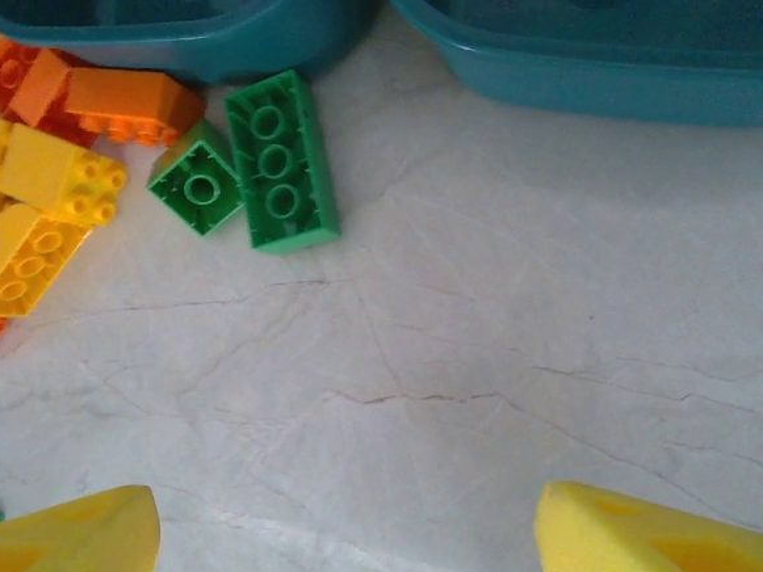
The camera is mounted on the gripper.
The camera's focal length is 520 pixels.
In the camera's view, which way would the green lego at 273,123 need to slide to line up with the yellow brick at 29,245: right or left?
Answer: left
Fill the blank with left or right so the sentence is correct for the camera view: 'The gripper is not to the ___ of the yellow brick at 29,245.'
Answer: left
